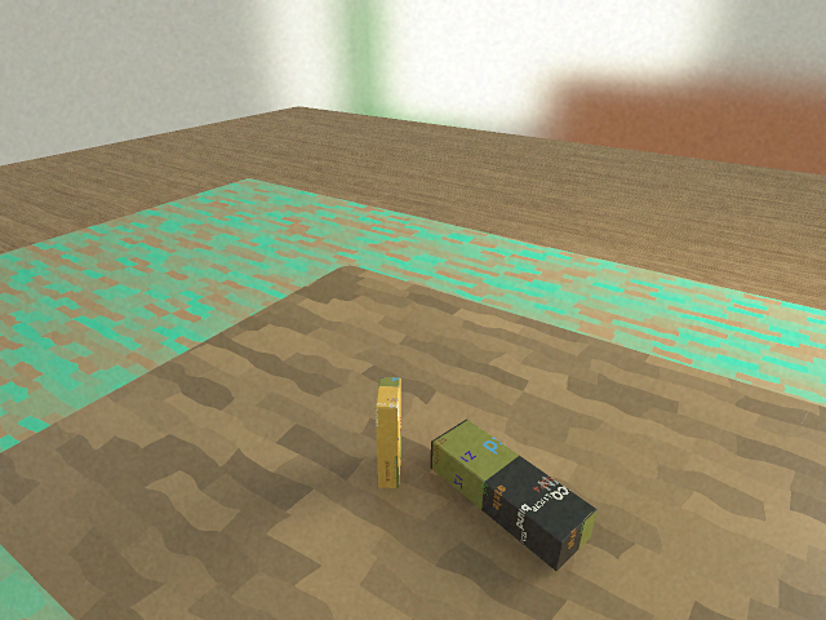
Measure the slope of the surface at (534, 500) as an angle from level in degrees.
Approx. 0°
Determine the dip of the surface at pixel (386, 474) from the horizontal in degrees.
Approx. 90°
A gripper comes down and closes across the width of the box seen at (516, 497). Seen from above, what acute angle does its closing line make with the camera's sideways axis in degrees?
Approx. 41°
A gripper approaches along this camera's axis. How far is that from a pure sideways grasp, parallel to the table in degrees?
Approx. 30°
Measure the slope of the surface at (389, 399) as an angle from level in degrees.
Approx. 0°
